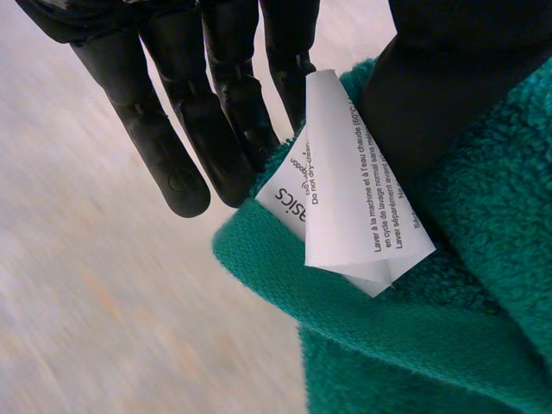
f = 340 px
- camera-to-spot at pixel x=22, y=82 distance: 671 mm
- estimated depth of the spot at pixel x=12, y=121: 637 mm
- Euclidean distance the spot at pixel x=12, y=121 to the spot at pixel x=174, y=383: 570 mm
- closer one (the spot at pixel x=174, y=383, the spot at pixel x=138, y=174): the spot at pixel x=174, y=383
- the spot at pixel x=31, y=356-the spot at pixel x=8, y=157 closer to camera: the spot at pixel x=31, y=356
- estimated 3D distance, the spot at pixel x=22, y=82 to the spot at pixel x=8, y=157: 172 mm
- the spot at pixel x=138, y=174 ↔ the spot at pixel x=56, y=277 distance: 210 mm
- the spot at pixel x=56, y=277 distance from viewpoint: 533 mm
